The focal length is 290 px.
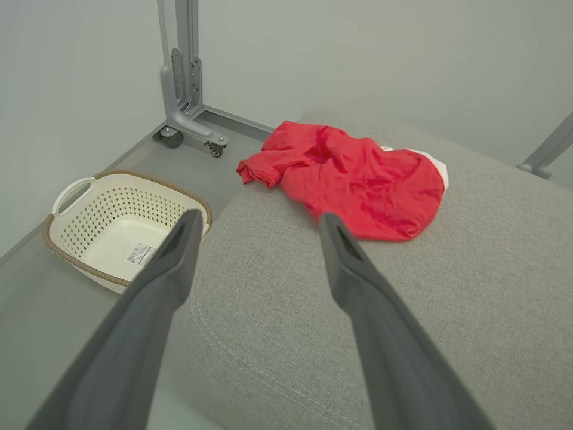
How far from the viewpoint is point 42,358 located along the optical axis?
43.0cm

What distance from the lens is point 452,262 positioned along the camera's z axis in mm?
359

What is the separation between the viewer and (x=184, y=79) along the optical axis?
0.844 metres

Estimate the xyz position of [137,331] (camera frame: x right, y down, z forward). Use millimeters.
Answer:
(-33, 26, 62)

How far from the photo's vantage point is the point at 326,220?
10.1 centimetres

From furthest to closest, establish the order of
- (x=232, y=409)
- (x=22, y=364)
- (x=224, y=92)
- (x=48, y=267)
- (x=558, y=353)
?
(x=224, y=92) > (x=48, y=267) > (x=22, y=364) > (x=558, y=353) > (x=232, y=409)

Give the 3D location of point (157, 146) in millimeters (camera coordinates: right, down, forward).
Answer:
(-383, -205, 820)

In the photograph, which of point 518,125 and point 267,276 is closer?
point 267,276

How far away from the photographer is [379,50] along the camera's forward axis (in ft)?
2.290

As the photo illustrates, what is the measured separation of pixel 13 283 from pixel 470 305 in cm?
72.4

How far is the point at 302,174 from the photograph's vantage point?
358mm

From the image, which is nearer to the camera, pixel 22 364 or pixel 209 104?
pixel 22 364

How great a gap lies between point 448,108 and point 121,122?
2.614ft

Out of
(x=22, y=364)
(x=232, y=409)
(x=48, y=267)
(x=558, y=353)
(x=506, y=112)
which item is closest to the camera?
(x=232, y=409)

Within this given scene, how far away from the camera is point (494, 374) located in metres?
0.295

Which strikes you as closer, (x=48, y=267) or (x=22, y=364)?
(x=22, y=364)

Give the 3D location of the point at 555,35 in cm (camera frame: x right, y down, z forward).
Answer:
(52.8, -35.2, 59.8)

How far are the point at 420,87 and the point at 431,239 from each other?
51.5cm

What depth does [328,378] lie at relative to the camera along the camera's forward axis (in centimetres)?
27.0

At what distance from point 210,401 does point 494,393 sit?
0.267 m

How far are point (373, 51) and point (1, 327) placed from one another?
0.949 m

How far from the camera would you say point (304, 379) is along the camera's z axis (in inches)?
10.56

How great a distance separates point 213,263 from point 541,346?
13.56 inches
